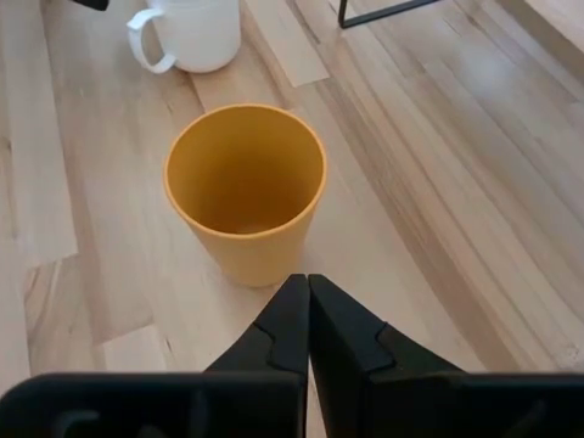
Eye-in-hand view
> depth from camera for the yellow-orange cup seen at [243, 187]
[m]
0.273
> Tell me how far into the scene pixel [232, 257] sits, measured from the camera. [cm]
22.0
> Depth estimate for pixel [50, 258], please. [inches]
12.1
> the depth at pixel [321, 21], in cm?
45.8
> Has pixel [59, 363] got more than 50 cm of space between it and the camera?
No
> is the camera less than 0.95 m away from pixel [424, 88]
Yes
